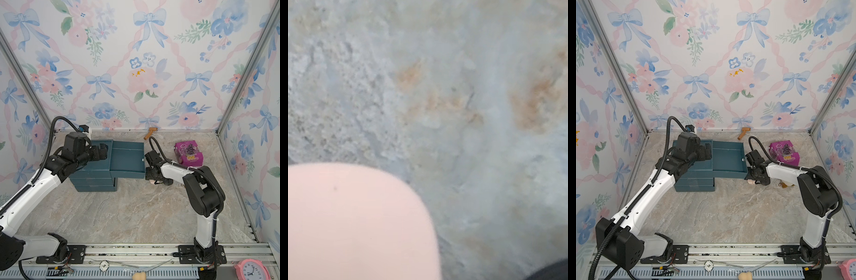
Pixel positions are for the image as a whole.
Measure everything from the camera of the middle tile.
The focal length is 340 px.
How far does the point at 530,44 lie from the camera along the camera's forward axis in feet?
0.356

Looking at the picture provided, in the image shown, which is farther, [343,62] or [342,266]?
[343,62]

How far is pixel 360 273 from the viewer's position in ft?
0.236

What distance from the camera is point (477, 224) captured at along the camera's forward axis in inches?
3.97

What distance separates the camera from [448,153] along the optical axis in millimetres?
101

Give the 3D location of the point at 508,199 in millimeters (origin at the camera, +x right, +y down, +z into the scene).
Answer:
(21, 16, 103)

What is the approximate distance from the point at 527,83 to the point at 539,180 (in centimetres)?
2.5

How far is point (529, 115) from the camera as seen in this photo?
10.7cm

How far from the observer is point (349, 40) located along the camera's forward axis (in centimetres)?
9.8

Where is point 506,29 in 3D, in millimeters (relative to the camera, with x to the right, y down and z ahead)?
(19, -27, 107)

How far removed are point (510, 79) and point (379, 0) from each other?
1.62 inches

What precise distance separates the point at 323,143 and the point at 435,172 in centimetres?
3.2

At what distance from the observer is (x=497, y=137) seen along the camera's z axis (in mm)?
104

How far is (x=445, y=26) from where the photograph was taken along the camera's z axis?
4.09 inches

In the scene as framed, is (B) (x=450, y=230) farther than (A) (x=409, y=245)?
Yes

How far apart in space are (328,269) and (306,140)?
0.037 metres
